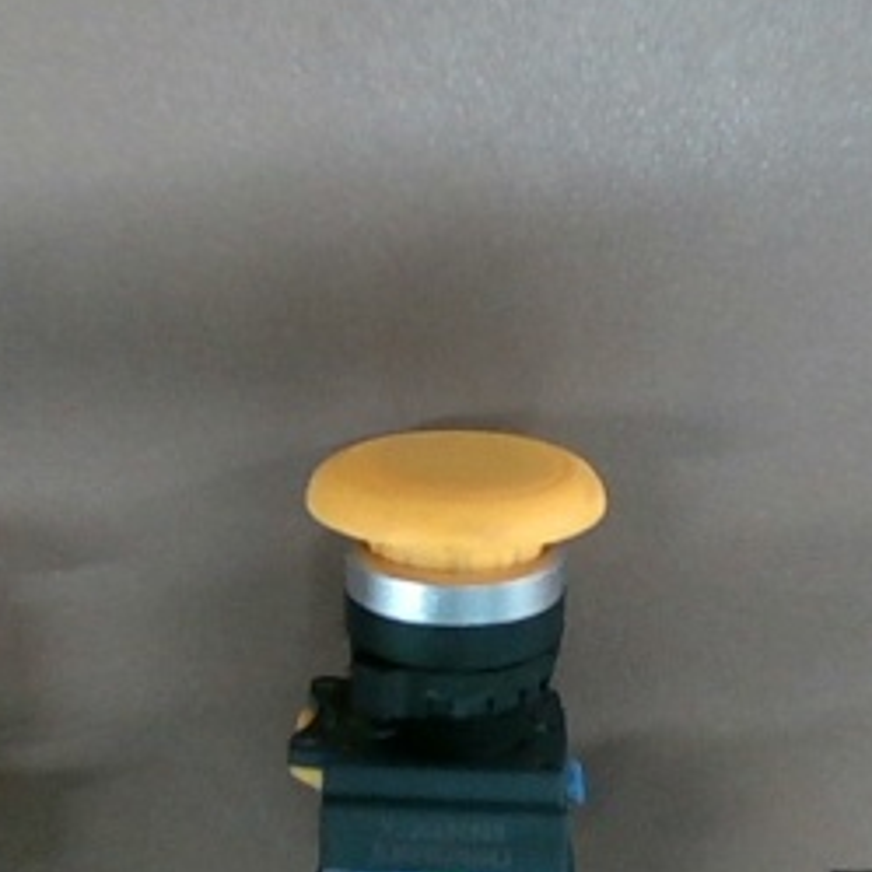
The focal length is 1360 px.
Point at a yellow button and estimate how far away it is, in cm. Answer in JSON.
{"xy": [428, 499], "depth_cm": 17.5}
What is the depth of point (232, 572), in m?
0.202
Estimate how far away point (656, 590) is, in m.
0.204
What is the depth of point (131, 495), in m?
0.200
